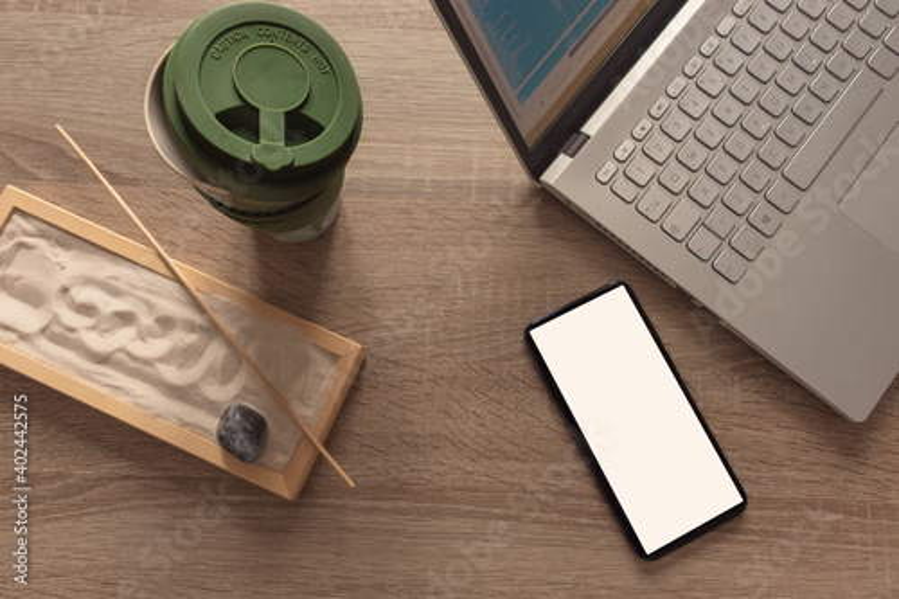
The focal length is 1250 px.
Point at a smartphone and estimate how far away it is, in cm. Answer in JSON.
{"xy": [633, 420], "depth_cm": 73.3}
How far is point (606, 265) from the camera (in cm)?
74.8
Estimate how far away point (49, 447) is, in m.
0.721
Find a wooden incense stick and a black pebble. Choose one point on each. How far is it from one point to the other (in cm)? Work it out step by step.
Wooden incense stick: at (207, 308), depth ~ 72.3 cm
Black pebble: at (241, 432), depth ~ 69.7 cm
Gap across the image ~ 7.3 cm
Depth gap = 72.3 - 69.7 = 2.6 cm
Total distance = sqrt(gap across the image**2 + depth gap**2) = sqrt(7.3**2 + 2.6**2) = 7.7 cm
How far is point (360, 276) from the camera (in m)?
0.743
